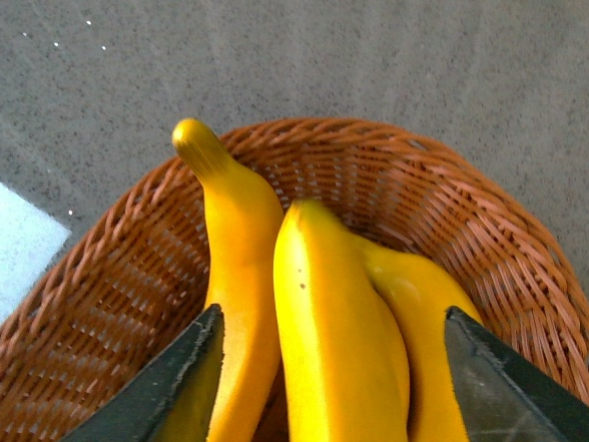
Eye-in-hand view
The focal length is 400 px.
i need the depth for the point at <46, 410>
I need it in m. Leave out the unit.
0.184
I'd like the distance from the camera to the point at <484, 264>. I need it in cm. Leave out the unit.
19.6
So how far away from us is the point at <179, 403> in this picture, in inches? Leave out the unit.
2.9
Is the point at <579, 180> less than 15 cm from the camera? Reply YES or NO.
NO
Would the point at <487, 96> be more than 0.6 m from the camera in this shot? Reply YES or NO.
NO
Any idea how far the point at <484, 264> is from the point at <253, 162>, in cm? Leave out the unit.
12.8
